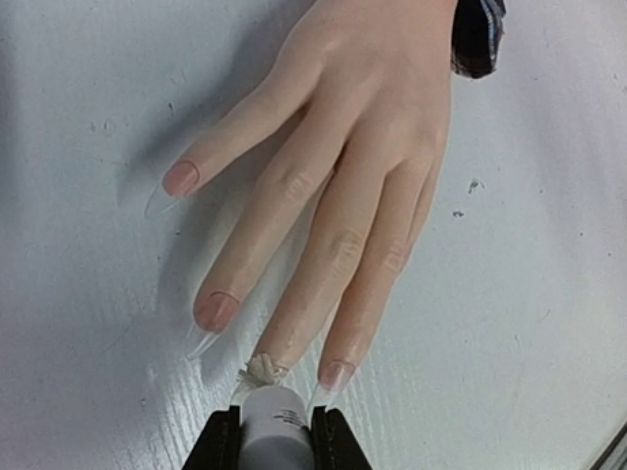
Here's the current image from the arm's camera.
### How far does the spot at (135, 257) sit from the grey-white cap @ (275, 450)?
~8.8 cm

### How far does the spot at (18, 367) sit from the spot at (581, 190)?
~33.6 cm

### How far does the spot at (581, 209) sit from the spot at (274, 393)?
~27.8 cm

### How far does the spot at (129, 200) sit from the spot at (283, 457)?
~10.0 cm

### Which object, the spot at (18, 367) or the grey-white cap @ (275, 450), has more distance to the camera?
The spot at (18, 367)

### How far away from the viewer does the spot at (274, 393) sit?
~9.7 cm

### which one is more distant the spot at (581, 209) or the spot at (129, 200)
The spot at (581, 209)

